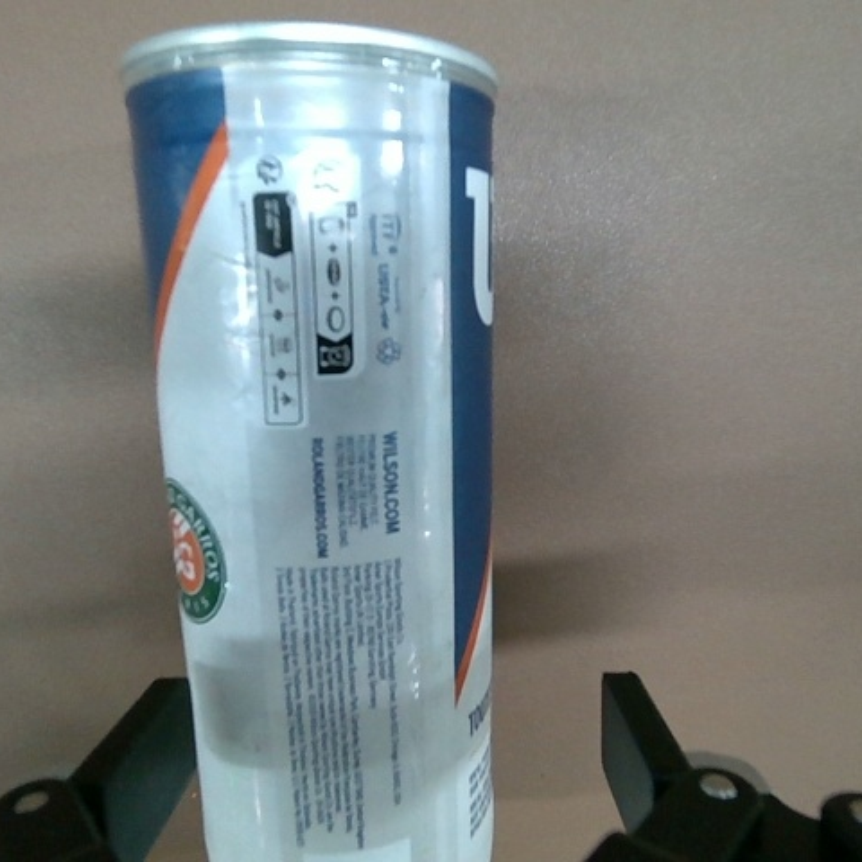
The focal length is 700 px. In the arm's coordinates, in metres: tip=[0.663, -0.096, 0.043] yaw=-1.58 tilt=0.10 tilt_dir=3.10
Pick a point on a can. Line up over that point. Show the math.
Can: at (315, 157)
Going straight down, the gripper lands at: (398, 686)
Offset right in the picture ≈ -0.009 m
Offset up in the picture ≈ 0.114 m
Picture right, in the arm's axes = (cos(yaw), sin(yaw)) = (cos(-1.58), sin(-1.58)) = (-0.009, -1.000)
Picture up, in the arm's axes = (-sin(yaw), cos(yaw)) = (1.000, -0.009)
Move = offset right × picture right + offset up × picture up = -0.009 × (-0.009, -1.000) + 0.114 × (1.000, -0.009) = (0.114, 0.008) m
Target = tip + move = (0.663, -0.096) + (0.114, 0.008) = (0.777, -0.088) m
Length of the move = √(0.114² + 0.008²) = 0.114 m
Lined up before moving (within 0.02 m)? 0.114 ≥ 0.02, so no
